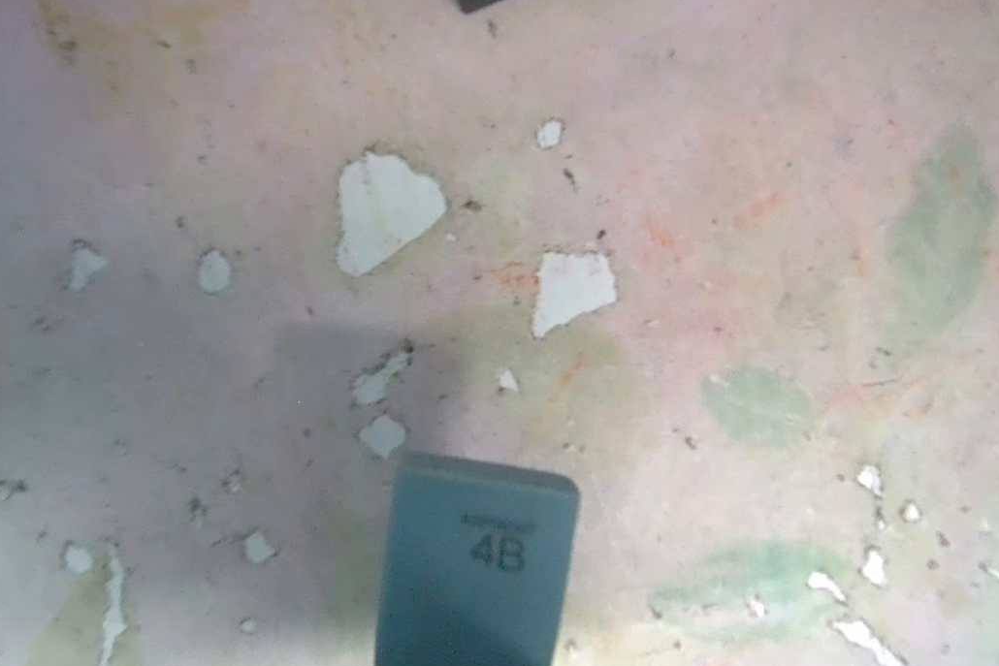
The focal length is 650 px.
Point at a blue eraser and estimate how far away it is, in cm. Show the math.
Location: (482, 521)
Endpoints: (377, 628), (553, 653)
Apparent size = √((553 − 377)² + (653 − 628)²) = 178 px
Physical size ≈ 2.2 cm
Distance from the camera = focal length × physical size / apparent size = 650 × 2.2 / 178 = 8.0 cm
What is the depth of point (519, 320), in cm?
11.2
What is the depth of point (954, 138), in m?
0.11
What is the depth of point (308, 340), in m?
0.11
